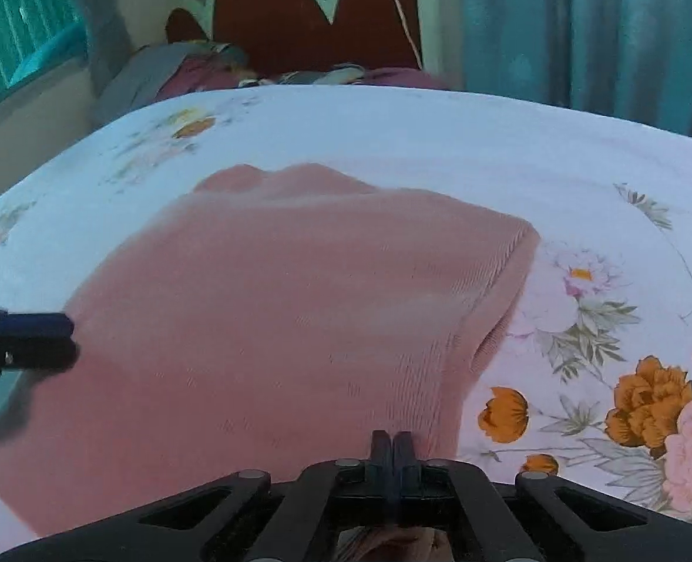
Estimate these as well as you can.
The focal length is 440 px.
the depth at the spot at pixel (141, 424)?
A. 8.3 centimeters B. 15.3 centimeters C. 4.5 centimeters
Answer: B. 15.3 centimeters
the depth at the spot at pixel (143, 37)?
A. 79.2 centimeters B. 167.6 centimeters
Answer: B. 167.6 centimeters
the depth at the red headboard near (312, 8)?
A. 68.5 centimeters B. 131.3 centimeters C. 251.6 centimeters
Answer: B. 131.3 centimeters
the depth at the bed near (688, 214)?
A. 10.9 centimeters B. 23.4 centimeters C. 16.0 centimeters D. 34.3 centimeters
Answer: B. 23.4 centimeters
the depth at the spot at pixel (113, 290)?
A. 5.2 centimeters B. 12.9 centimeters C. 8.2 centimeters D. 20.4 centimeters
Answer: D. 20.4 centimeters
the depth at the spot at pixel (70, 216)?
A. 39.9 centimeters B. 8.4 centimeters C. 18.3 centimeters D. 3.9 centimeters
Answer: A. 39.9 centimeters
